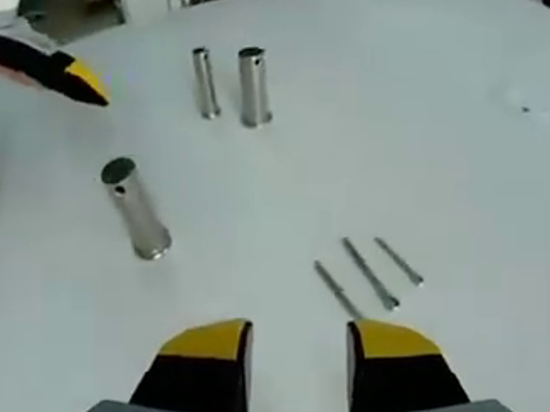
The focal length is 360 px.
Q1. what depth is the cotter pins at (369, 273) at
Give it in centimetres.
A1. 19.4

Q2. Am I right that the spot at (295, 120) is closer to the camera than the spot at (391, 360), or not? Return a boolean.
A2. false

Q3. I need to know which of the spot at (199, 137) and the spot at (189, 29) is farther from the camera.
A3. spot at (189, 29)

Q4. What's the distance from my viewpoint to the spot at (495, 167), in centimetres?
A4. 24.4

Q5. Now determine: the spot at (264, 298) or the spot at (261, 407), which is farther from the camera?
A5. spot at (264, 298)

